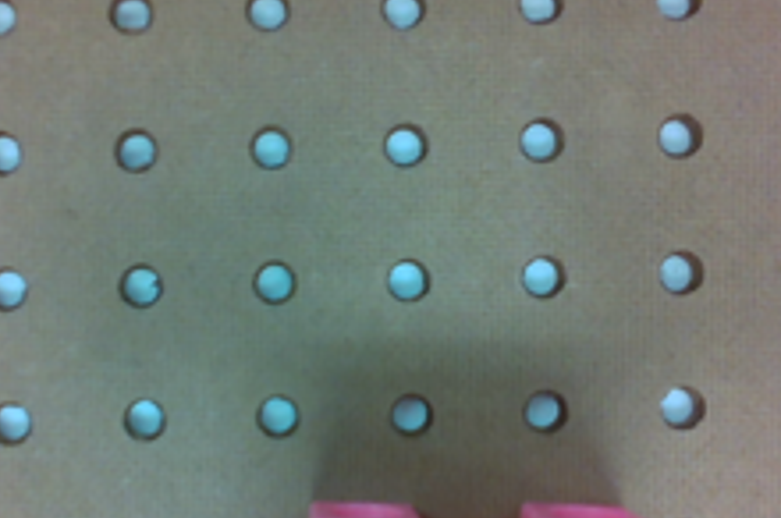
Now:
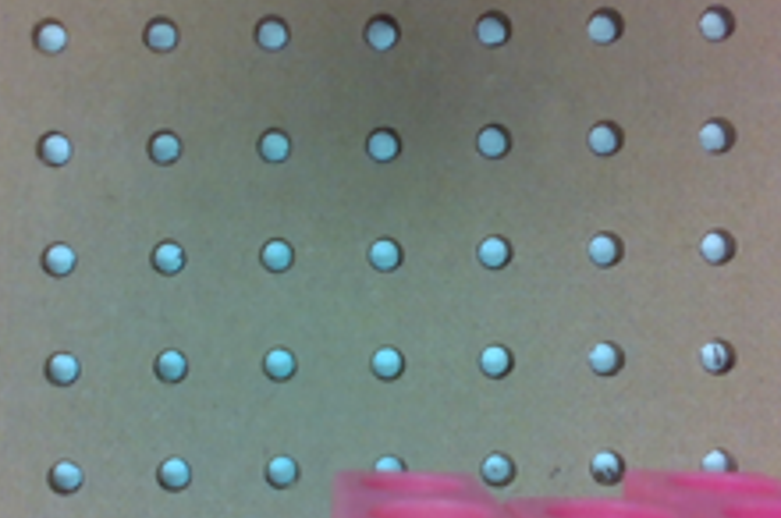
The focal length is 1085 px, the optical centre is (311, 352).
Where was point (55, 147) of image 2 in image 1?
[1, 151]
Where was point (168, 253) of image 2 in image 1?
[141, 281]
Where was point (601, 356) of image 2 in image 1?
[675, 404]
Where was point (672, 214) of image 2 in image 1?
[763, 229]
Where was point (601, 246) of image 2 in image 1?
[675, 269]
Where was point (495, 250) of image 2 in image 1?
[543, 274]
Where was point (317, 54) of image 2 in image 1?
[323, 36]
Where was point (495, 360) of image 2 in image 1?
[543, 409]
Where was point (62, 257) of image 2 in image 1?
[10, 286]
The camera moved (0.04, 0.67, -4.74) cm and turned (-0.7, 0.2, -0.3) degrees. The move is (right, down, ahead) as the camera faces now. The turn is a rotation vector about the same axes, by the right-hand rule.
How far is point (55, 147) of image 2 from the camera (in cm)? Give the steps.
In image 1: (1, 151)
Lens distortion: small
Without the rotation = (1, 151) rotated by (0.7, -0.2, 0.3) degrees = (-3, 135)
Disparity in x = -3 - 55 = -58 px
Pixels from centre = -3 - 311 = -314 px
Depth = (focal length × move right - pixels from centre × move ahead) / disparity = (1085 × 0.04 - (-314) × (-4.74)) / (-58) = (43.4 - 1488.36) / (-58) = -1444.96 / (-58) = 24.9 cm
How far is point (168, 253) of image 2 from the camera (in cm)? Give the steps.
In image 1: (141, 281)
Lens distortion: small
Without the rotation = (141, 281) rotated by (0.7, -0.2, 0.3) degrees = (137, 267)
Disparity in x = 137 - 168 = -31 px
Pixels from centre = 137 - 311 = -174 px
Depth = (focal length × move right - pixels from centre × move ahead) / disparity = (1085 × 0.04 - (-174) × (-4.74)) / (-31) = (43.4 - 824.76) / (-31) = -781.36 / (-31) = 25.2 cm
